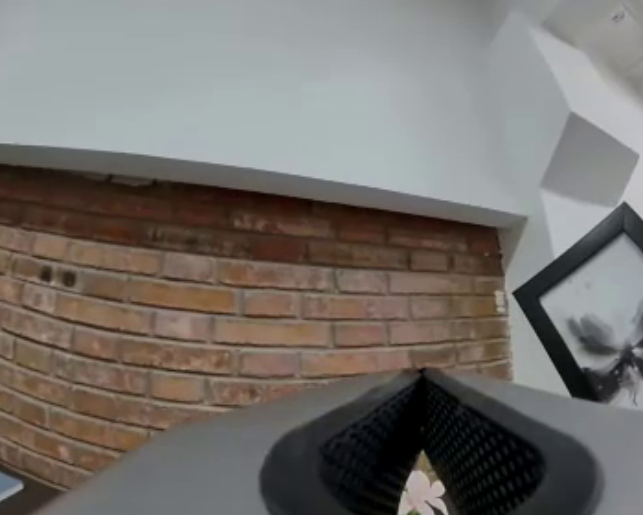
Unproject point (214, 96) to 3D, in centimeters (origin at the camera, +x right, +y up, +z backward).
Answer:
(-24.7, 32.8, -55.4)

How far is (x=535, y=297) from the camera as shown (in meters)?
0.154

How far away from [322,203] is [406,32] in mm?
654

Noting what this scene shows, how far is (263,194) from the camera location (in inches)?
26.01

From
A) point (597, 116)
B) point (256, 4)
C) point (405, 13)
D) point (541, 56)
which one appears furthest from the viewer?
point (405, 13)

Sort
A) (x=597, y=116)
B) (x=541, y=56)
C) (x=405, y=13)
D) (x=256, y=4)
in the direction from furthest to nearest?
(x=405, y=13) → (x=256, y=4) → (x=541, y=56) → (x=597, y=116)

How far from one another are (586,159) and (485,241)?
1.252 feet

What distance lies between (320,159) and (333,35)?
1.409 feet

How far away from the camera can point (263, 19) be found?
63.7 centimetres

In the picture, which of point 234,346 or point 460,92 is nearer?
point 234,346

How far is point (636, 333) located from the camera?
0.094 meters

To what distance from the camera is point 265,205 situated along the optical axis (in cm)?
65.5

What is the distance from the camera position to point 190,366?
554 millimetres

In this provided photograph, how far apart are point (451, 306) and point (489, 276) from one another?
15.8 centimetres

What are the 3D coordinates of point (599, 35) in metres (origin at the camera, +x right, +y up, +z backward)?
(1.926, 1.690, -0.961)

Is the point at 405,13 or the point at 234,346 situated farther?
the point at 405,13

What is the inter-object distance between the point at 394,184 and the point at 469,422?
53.3 centimetres

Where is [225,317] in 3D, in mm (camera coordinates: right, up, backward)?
(-197, -120, -587)

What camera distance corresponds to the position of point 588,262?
0.125m

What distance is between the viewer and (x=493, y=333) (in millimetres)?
625

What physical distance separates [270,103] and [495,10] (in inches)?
47.02

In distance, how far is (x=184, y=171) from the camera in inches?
21.90
